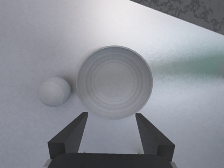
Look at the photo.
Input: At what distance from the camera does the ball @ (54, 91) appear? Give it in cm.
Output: 20.7 cm
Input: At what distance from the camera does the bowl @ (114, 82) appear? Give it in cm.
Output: 26.1 cm
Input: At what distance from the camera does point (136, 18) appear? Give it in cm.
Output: 22.9 cm
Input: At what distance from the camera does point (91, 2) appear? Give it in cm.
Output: 22.2 cm
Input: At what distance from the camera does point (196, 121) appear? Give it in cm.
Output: 28.9 cm
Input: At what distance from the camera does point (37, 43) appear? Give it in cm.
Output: 24.4 cm
